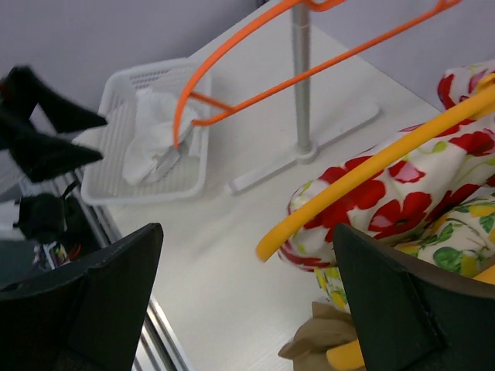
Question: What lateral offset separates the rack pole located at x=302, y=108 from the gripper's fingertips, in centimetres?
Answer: 8.6 cm to the right to line up with the rack pole located at x=302, y=108.

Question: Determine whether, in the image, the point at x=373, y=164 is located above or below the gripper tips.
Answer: In the image, the point at x=373, y=164 is above the gripper tips.

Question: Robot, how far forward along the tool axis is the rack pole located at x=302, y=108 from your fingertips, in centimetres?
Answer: Something like 32.8 cm.

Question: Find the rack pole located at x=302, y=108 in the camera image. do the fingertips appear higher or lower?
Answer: In the camera image, the fingertips appear lower than the rack pole located at x=302, y=108.

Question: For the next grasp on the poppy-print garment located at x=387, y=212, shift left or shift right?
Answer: Right, as far as I can tell.

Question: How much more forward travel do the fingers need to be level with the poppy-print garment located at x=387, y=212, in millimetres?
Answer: Roughly 65 mm.

